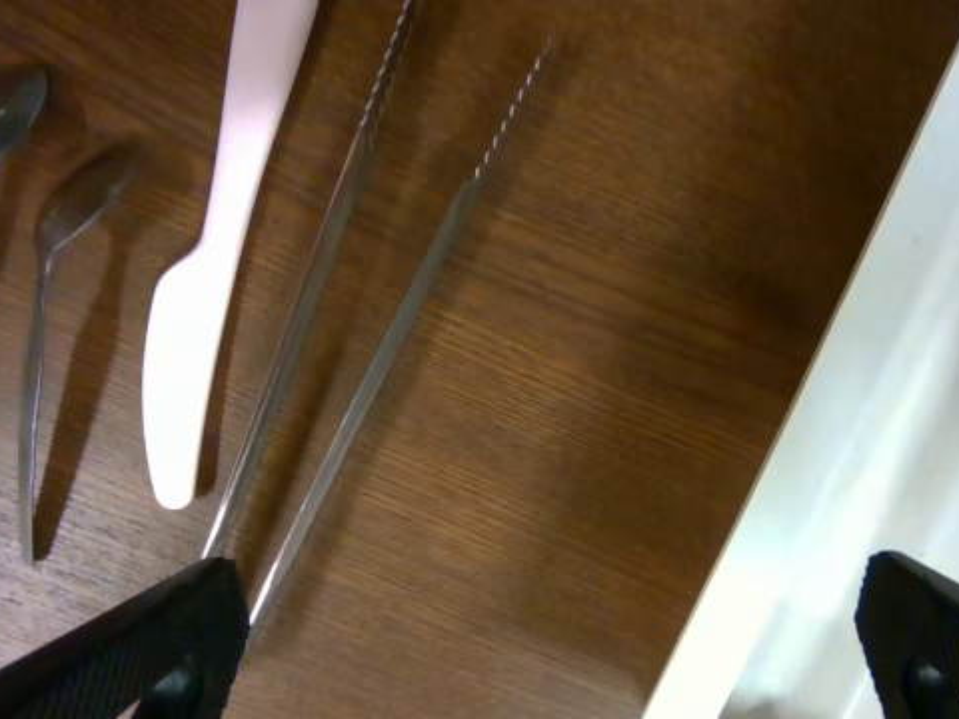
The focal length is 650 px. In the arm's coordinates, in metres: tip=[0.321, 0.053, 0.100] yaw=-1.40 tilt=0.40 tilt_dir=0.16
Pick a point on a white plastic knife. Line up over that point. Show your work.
White plastic knife: at (170, 320)
Going straight down, the gripper lands at: (553, 449)
Error right in the image ≈ -0.116 m
Error up in the image ≈ 0.039 m
Image right, in the arm's axes = (cos(yaw), sin(yaw)) = (cos(-1.40), sin(-1.40)) = (0.170, -0.985)
Image up, in the arm's axes = (-sin(yaw), cos(yaw)) = (0.985, 0.170)
Move = error right · image right + error up · image up = -0.116 · (0.170, -0.985) + 0.039 · (0.985, 0.170) = (0.019, 0.121) m
Target = tip + move = (0.321, 0.053) + (0.019, 0.121) = (0.340, 0.174) m
Length of the move = √(0.019² + 0.121²) = 0.122 m
Lined up before moving (within 0.02 m)? 0.122 ≥ 0.02, so no
